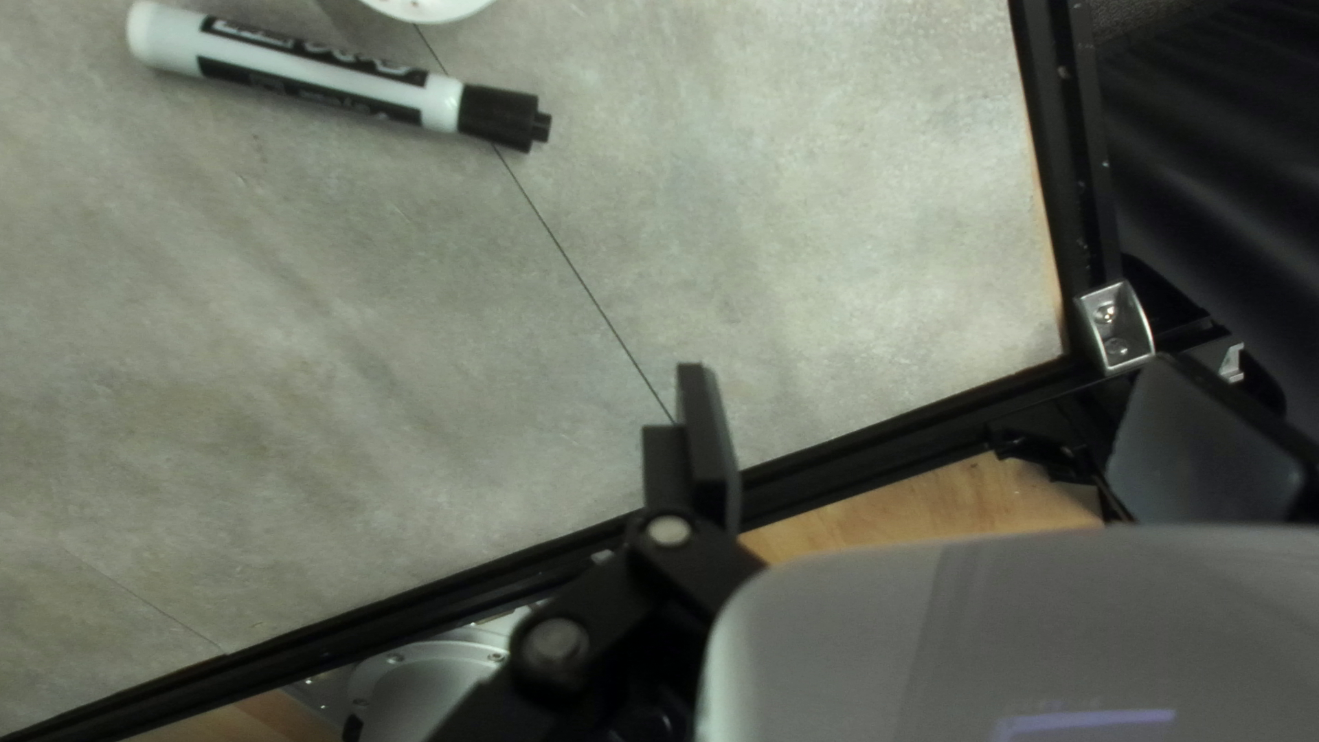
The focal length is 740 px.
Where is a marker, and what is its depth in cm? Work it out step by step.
Location: (331, 77)
Edges: (330, 105), (343, 52)
Span in the image = √((343 - 330)² + (105 - 52)²) = 55 px
Physical span ≈ 1.5 cm
Depth = focal length · physical span / span in the image = 740 · 1.5 / 55 = 20.2 cm
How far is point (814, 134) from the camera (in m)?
0.242
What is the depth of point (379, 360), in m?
0.284
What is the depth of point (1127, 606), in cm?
7.3
